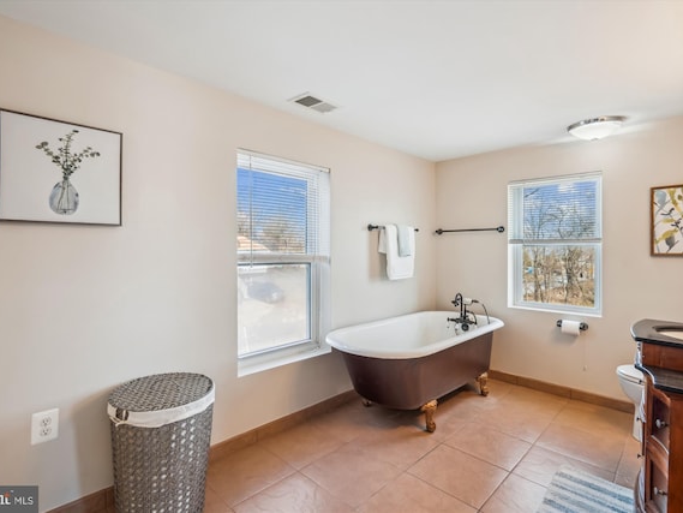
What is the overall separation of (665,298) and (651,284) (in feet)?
0.43

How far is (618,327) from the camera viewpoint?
114 inches

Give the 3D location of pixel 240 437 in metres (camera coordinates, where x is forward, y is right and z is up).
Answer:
(2.29, -0.64, -1.15)

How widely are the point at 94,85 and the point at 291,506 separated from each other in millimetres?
2271

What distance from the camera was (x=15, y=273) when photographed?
1534 millimetres

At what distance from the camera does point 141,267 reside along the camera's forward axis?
189 centimetres

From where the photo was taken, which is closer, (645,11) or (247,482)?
(645,11)

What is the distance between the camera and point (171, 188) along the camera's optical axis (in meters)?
2.00

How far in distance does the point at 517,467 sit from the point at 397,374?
85 cm

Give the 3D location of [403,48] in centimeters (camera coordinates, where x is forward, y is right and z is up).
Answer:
(175, 30, 101)

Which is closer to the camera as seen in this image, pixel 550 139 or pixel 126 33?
pixel 126 33

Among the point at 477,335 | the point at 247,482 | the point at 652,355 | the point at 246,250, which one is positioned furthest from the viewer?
the point at 477,335

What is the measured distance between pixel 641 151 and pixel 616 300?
45.7 inches

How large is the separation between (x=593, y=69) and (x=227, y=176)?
2132mm

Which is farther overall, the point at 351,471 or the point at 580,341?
the point at 580,341

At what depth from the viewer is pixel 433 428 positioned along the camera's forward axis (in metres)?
2.53

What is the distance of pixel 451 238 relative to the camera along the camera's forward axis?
12.8 feet

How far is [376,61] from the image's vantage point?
1872 millimetres

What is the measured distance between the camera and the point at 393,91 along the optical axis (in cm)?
223

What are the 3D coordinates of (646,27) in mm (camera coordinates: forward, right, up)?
(1575, 1323, 995)

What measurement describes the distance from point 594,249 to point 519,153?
3.53ft

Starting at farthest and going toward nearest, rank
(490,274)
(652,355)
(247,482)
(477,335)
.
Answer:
1. (490,274)
2. (477,335)
3. (247,482)
4. (652,355)

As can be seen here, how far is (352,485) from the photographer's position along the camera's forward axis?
1949 mm
